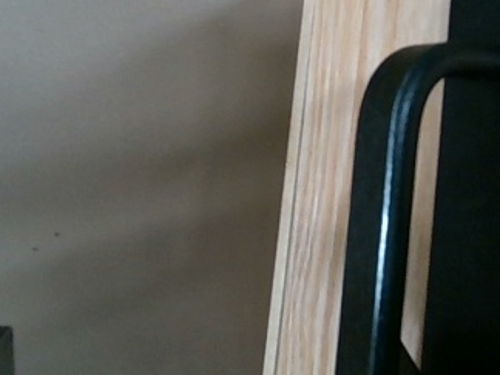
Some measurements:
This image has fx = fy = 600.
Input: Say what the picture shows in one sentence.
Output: The picture shows a light wooden board beside a glossy black curved bar, with a plain greyish surface to the left.
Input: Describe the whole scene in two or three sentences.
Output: A pale strip of wood with visible grain runs up the image at a slight tilt. A shiny black bar with a rounded bend stands in front of it on the right, next to a very dark area. The left side is a plain grey-beige surface with soft shadows and a couple of small dark specks.
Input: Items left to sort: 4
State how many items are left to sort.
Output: There are 4 items left to sort.
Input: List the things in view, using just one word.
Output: Wood
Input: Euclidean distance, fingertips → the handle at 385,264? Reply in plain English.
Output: Something like 6.6 cm.
